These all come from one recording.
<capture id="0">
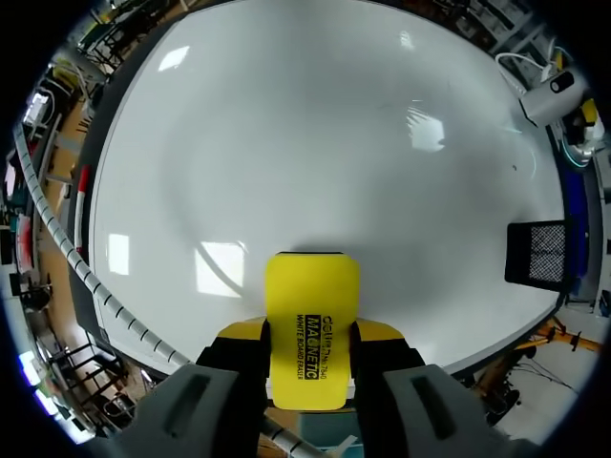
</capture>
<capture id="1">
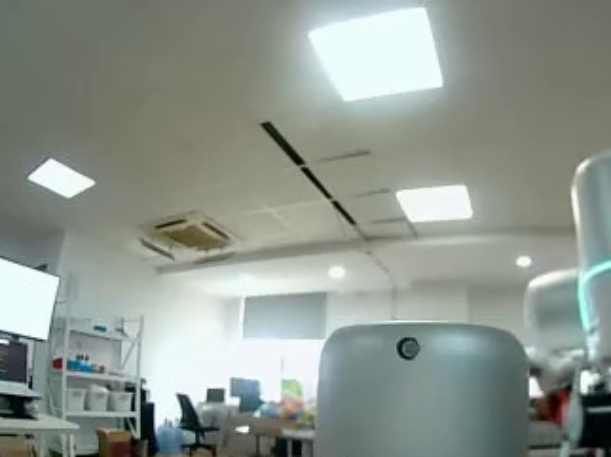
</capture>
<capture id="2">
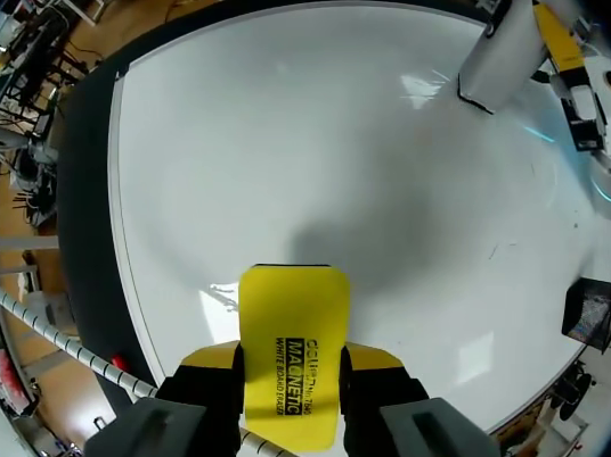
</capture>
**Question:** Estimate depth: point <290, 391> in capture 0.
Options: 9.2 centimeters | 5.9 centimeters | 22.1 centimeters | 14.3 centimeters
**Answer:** 9.2 centimeters

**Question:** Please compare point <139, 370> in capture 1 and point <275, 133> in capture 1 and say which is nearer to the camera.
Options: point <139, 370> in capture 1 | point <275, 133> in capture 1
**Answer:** point <275, 133> in capture 1

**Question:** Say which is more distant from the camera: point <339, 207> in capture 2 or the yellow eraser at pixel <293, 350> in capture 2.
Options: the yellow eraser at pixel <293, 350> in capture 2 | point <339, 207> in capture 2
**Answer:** point <339, 207> in capture 2

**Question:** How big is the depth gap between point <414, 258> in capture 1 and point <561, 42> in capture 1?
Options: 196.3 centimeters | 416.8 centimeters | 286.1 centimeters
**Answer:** 286.1 centimeters

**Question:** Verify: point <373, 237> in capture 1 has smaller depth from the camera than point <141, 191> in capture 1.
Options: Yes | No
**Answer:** No

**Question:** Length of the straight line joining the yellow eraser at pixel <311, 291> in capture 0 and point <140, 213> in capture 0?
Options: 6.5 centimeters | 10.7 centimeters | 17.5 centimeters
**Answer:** 17.5 centimeters

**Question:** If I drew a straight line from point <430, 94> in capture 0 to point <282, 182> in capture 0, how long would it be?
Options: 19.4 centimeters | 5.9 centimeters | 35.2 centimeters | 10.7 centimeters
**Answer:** 19.4 centimeters

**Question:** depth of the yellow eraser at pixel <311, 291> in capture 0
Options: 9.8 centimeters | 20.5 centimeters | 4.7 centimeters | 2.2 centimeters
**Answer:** 9.8 centimeters

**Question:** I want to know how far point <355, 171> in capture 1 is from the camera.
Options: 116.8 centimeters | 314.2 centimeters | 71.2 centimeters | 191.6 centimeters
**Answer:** 314.2 centimeters

